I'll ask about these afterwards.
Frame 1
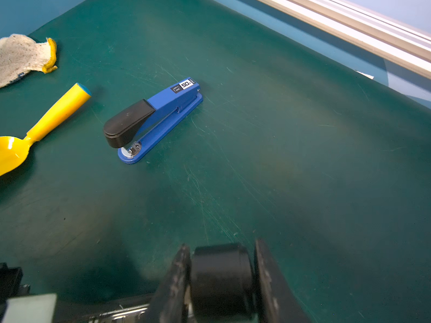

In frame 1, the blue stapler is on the left.
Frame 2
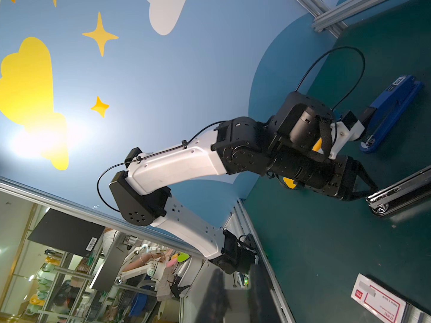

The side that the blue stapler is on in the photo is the right.
